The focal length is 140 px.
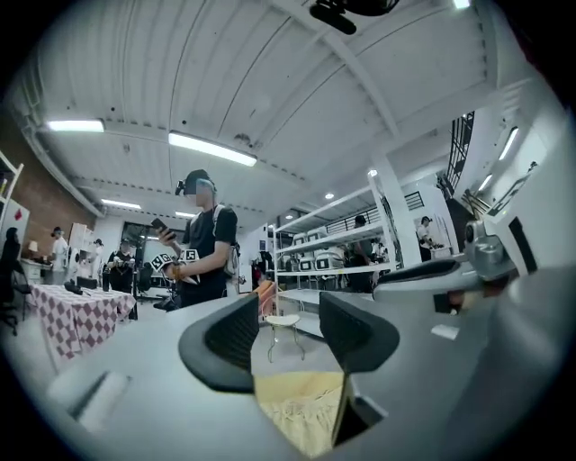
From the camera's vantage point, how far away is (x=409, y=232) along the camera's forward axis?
4.452 ft

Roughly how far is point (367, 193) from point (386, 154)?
3.692 ft

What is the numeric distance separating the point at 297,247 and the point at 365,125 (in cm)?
225.8

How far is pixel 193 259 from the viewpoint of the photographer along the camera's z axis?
0.645 m

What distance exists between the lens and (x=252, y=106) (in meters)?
1.346

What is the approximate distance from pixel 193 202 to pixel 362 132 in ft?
8.151

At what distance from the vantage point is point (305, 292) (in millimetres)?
2330

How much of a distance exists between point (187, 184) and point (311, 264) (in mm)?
1989

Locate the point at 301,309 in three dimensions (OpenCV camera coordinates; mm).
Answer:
(321, 1787, 2638)

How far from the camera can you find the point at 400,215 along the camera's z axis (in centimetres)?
147.1

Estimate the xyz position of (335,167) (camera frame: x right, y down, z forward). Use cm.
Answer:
(95.6, -118.5, 246.9)

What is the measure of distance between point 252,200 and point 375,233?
3.091m

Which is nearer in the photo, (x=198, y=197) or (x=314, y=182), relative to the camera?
(x=198, y=197)

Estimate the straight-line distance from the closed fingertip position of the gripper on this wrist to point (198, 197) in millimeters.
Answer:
975

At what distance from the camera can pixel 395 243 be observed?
1463mm

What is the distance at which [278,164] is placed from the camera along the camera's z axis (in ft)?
8.025

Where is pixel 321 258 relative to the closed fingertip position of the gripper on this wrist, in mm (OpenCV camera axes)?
(526, 444, 1901)

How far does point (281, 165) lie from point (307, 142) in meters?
0.685

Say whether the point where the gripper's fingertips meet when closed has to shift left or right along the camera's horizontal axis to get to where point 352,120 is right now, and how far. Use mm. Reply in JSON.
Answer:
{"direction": "right", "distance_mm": 947}

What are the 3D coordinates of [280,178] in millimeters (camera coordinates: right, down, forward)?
(-131, -942, 2563)

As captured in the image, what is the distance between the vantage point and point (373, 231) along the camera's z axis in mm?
1537

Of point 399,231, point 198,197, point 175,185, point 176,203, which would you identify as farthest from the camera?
point 176,203

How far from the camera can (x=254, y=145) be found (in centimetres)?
196.6

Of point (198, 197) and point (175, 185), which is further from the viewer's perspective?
point (175, 185)

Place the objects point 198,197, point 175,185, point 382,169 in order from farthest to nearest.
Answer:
point 175,185 > point 382,169 > point 198,197

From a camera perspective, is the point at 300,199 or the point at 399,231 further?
the point at 300,199

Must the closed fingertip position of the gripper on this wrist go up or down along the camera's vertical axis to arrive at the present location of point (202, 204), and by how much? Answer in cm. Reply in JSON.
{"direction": "up", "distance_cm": 20.8}
